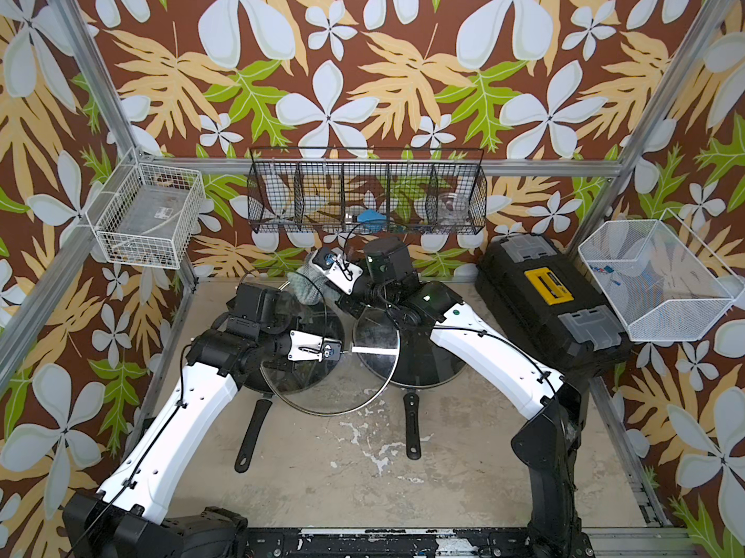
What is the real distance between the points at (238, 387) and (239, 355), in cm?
4.9
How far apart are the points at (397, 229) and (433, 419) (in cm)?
47.7
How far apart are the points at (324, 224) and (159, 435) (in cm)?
79.5
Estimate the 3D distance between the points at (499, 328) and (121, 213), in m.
1.006
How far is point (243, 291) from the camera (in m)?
0.565
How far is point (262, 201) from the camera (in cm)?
100.2
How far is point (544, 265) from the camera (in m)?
1.017
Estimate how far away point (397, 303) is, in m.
0.602
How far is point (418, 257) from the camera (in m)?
1.205
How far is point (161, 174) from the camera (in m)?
0.937
